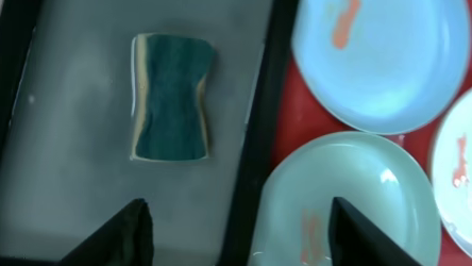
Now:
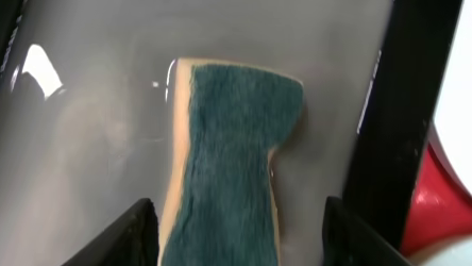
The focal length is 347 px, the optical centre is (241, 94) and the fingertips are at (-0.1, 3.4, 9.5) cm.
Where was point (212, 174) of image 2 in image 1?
[162, 99]
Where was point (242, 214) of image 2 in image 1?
[180, 120]
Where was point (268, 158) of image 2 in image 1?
[197, 86]
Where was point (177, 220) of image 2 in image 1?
[143, 127]
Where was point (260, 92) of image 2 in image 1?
[186, 49]
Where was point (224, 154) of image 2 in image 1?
[168, 87]
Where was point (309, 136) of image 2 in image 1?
[223, 72]
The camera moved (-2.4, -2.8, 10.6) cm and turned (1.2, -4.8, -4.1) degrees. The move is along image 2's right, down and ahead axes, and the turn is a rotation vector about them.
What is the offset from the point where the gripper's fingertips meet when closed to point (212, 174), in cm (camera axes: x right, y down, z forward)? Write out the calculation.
Match in image 1: (162, 99)
Lens distortion: small
Without the rotation = (162, 99) rotated by (-1.2, 4.8, 4.1) degrees = (192, 102)
Shift in y = 102 − 174 = -72 px
Pixels from centre = 102 − 94 = 8 px
Depth = (focal length × move down − pixels from centre × move ahead) / shift = (347 × (-2.8) − 8 × 10.6) / (-72) = (-971.6 − 84.8) / (-72) = -1056.4 / (-72) = 14.7 cm
Right of the camera = (x − centre x) × depth / focal length = (212 − 241) × 14.7 / 347 = -1.2 cm
Down from the camera = (y − centre y) × depth / focal length = (174 − 94) × 14.7 / 347 = 3.4 cm
Offset = (right, down, depth) − fingertips = (-1.2, 3.4, 14.7) − (-0.1, 3.4, 9.5) = (-1.1, 0.0, 5.2) cm
Between the fingers? no
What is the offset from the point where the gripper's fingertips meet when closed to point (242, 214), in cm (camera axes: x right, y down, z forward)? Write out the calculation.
Match in image 1: (180, 120)
Lens distortion: small
Without the rotation = (180, 120) rotated by (-1.2, 4.8, 4.1) degrees = (208, 124)
Shift in y = 124 − 214 = -90 px
Pixels from centre = 124 − 94 = 30 px
Depth = (focal length × move down − pixels from centre × move ahead) / shift = (347 × (-2.8) − 30 × 10.6) / (-90) = (-971.6 − 318) / (-90) = -1289.6 / (-90) = 14.3 cm
Right of the camera = (x − centre x) × depth / focal length = (242 − 241) × 14.3 / 347 = 0.0 cm
Down from the camera = (y − centre y) × depth / focal length = (214 − 94) × 14.3 / 347 = 4.9 cm
Offset = (right, down, depth) − fingertips = (0.0, 4.9, 14.3) − (-0.1, 3.4, 9.5) = (0.1, 1.5, 4.8) cm
Between the fingers? no
